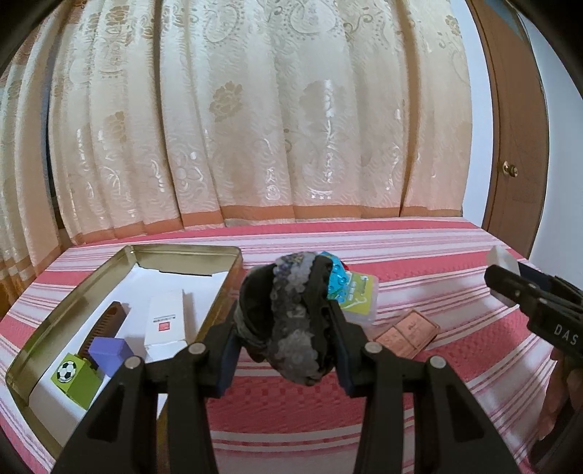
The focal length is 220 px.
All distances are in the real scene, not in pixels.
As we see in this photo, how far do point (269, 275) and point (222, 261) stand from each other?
0.18 metres

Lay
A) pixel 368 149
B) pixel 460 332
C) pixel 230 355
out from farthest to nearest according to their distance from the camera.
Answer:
pixel 368 149
pixel 460 332
pixel 230 355

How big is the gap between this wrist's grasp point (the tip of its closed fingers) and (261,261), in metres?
0.21

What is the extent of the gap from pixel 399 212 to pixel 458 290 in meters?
0.31

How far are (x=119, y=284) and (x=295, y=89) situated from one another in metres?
0.46

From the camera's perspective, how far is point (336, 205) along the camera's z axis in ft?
1.57

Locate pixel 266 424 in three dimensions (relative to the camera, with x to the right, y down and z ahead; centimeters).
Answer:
(-1.4, 12.7, 12.4)

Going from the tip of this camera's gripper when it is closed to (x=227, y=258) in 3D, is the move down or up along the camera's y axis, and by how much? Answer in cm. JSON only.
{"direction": "up", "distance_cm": 2.4}

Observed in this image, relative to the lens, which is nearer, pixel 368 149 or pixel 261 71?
pixel 261 71

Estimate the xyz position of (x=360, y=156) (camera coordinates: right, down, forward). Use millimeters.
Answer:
(162, -200, 431)

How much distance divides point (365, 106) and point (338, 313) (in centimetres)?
45.5

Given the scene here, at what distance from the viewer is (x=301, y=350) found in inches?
3.30

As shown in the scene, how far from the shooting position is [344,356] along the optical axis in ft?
0.25

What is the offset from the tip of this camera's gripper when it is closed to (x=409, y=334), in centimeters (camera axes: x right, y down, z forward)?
(11.6, 4.4, 4.3)

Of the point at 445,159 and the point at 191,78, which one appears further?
the point at 445,159

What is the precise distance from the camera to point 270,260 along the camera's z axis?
1.101ft

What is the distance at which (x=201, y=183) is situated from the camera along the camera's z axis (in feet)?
1.33

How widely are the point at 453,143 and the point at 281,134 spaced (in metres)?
0.44

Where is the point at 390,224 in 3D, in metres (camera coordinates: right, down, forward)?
(0.236, -0.057, 0.458)

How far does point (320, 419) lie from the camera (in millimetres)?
127

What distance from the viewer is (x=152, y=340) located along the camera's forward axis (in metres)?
0.15

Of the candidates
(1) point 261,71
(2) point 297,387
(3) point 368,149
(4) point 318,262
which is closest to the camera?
(4) point 318,262

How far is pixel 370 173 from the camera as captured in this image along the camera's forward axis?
17.87 inches

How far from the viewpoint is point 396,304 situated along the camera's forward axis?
234 millimetres

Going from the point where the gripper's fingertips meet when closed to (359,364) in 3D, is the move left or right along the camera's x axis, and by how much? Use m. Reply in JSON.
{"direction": "right", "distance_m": 0.027}

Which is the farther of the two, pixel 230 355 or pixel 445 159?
pixel 445 159
